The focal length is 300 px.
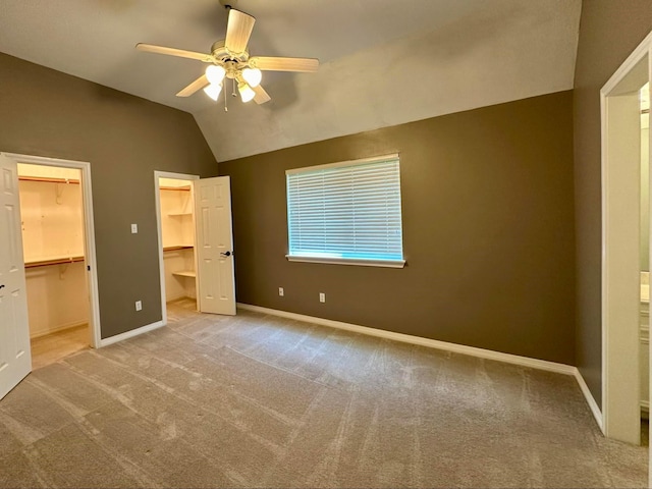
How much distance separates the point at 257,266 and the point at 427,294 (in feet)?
8.48

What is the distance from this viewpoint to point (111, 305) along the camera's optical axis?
358 cm

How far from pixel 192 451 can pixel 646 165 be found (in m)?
3.70

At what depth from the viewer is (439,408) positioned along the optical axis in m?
2.20

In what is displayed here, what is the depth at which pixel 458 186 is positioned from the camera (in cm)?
301

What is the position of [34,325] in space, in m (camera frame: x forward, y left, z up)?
(3.76, 3.63, -1.01)

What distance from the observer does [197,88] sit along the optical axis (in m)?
2.47

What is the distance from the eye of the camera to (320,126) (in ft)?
12.2

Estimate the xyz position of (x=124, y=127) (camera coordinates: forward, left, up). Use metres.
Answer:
(3.69, 2.46, 1.42)

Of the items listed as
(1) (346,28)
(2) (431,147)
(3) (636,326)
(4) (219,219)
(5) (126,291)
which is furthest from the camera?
(4) (219,219)

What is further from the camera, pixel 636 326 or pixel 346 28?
pixel 346 28

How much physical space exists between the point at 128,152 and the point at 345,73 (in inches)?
110

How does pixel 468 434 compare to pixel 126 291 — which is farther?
pixel 126 291

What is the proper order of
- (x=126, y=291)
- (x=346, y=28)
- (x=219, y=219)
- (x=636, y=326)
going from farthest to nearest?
(x=219, y=219), (x=126, y=291), (x=346, y=28), (x=636, y=326)

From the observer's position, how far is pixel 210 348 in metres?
3.31

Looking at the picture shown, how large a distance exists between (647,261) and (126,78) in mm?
5108

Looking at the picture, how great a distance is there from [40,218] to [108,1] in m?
3.04

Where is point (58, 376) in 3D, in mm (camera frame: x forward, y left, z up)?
(2789, 2467, -1217)

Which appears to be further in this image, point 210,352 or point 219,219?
point 219,219

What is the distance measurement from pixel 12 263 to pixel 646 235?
513 cm

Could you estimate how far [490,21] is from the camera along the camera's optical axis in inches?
92.5

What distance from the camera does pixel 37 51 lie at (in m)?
2.73

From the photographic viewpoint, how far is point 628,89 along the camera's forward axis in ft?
5.47
